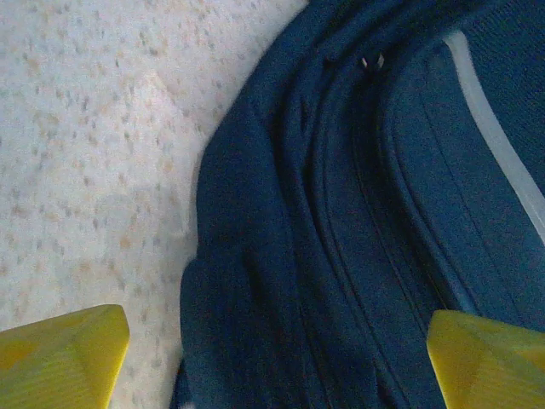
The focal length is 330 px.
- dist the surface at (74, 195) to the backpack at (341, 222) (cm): 11.8
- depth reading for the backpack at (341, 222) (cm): 16.4
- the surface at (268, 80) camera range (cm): 15.8
